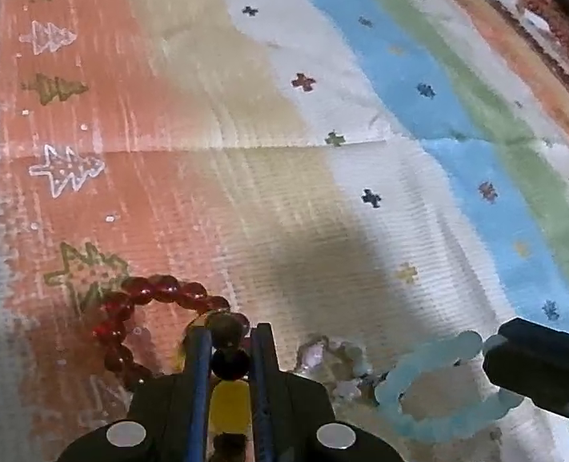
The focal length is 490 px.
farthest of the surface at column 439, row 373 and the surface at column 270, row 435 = the surface at column 439, row 373
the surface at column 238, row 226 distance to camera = 27.4 centimetres
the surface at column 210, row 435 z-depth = 11.6 centimetres
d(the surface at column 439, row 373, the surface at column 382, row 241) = 9.2 centimetres
